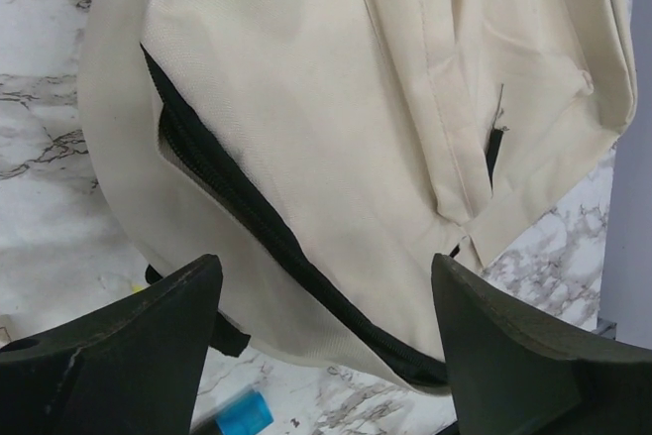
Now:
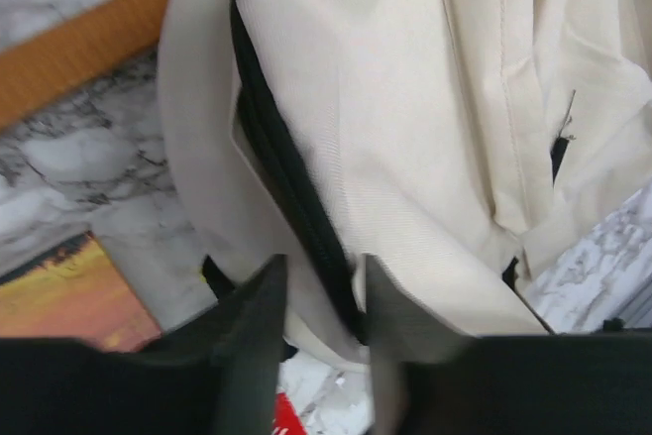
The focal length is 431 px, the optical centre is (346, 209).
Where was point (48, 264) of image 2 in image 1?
out of view
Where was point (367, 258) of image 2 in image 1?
moved
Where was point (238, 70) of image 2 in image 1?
moved
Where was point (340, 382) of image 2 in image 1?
hidden
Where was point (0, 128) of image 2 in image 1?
out of view
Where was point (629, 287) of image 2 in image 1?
hidden
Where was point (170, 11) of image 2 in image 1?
out of view
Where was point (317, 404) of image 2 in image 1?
hidden
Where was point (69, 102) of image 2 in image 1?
out of view
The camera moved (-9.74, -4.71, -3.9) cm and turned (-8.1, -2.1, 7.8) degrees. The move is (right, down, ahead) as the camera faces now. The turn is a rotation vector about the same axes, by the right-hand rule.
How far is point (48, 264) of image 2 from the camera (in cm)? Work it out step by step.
Same point in image 1: out of view, so can't triangulate
Estimated depth ≈ 15.9 cm
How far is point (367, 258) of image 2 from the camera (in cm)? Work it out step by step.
Same point in image 1: it moved, so can't triangulate
Estimated depth ≈ 13.7 cm
